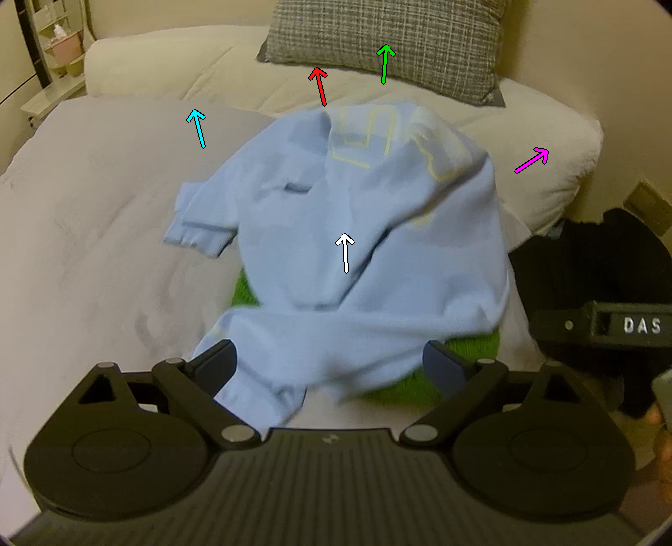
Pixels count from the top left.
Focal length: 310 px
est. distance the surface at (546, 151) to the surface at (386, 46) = 0.288 metres
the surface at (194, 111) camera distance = 0.519 metres
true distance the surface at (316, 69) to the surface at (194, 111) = 0.258 metres
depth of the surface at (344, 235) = 0.272 metres
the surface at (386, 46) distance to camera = 0.368 metres
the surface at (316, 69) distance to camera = 0.449 metres
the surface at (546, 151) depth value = 0.380 metres
